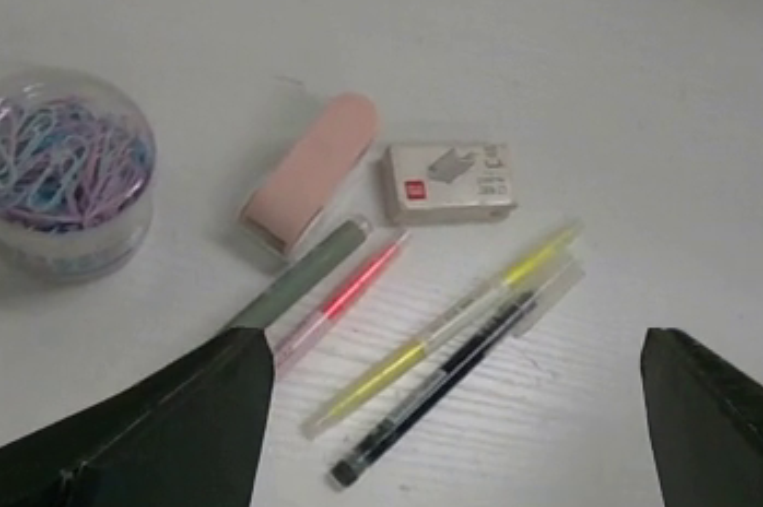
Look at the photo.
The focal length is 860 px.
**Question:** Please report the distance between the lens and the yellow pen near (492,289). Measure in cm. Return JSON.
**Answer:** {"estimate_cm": 36.4}

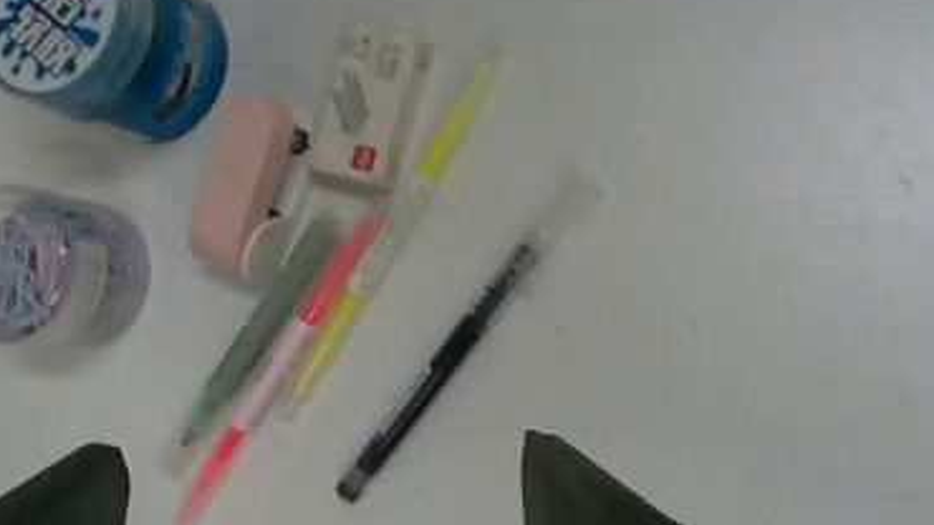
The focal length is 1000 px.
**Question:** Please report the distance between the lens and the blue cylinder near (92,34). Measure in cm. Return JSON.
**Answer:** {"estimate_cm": 33.0}

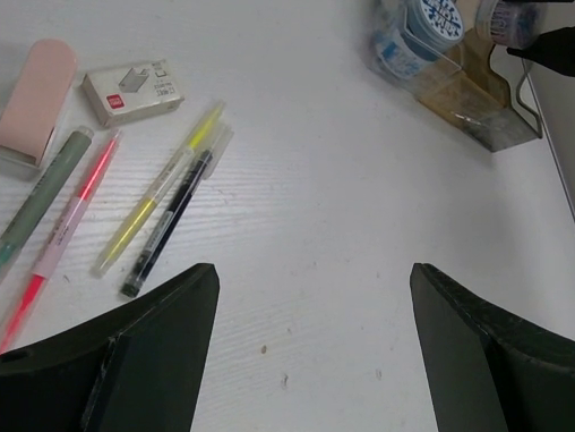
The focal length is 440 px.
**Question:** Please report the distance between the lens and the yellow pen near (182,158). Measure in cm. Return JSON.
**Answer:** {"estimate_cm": 30.2}

